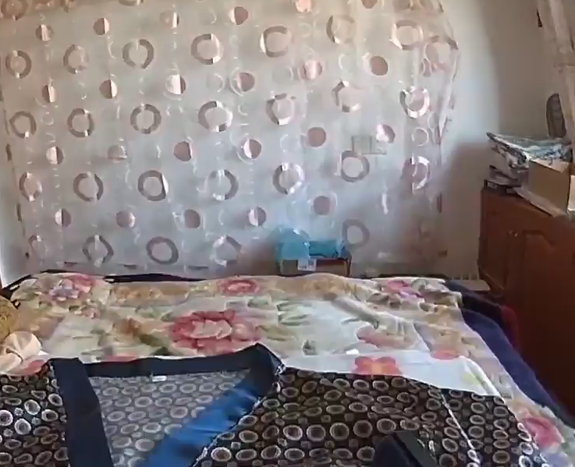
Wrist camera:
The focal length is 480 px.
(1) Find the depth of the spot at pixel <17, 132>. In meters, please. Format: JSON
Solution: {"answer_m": 2.10}
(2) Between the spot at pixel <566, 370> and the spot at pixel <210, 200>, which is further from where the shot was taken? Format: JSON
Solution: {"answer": "spot at pixel <210, 200>"}
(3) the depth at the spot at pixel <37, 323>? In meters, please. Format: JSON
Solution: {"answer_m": 1.15}
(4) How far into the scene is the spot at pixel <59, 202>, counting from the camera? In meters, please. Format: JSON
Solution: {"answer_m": 2.18}
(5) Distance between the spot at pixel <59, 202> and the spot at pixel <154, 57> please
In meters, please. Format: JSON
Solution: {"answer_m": 0.83}
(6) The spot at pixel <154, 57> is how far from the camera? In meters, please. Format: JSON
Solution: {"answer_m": 2.08}
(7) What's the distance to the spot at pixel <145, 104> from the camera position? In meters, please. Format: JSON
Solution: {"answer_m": 2.12}
